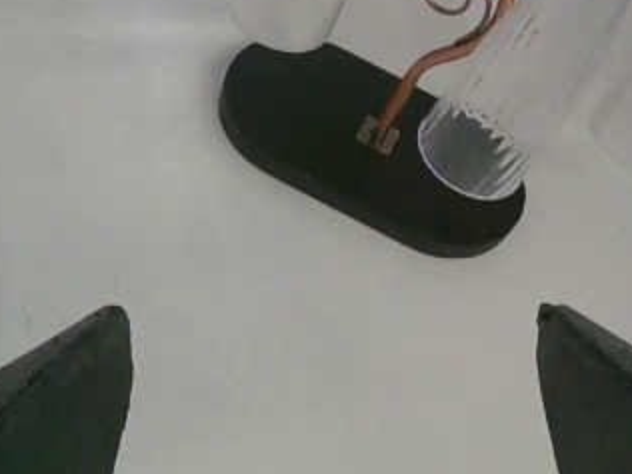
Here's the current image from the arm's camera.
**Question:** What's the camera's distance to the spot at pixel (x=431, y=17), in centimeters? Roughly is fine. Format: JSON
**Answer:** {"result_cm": 63}

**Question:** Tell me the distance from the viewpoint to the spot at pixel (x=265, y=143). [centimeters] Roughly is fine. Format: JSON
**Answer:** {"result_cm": 49}

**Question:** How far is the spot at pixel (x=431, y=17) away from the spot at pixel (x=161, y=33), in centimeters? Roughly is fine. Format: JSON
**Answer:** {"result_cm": 22}

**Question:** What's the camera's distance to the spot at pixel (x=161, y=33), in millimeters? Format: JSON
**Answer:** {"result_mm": 543}

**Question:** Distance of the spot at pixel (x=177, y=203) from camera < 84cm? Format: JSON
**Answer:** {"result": true}

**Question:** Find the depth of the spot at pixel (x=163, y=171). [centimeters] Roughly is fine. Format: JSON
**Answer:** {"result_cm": 48}

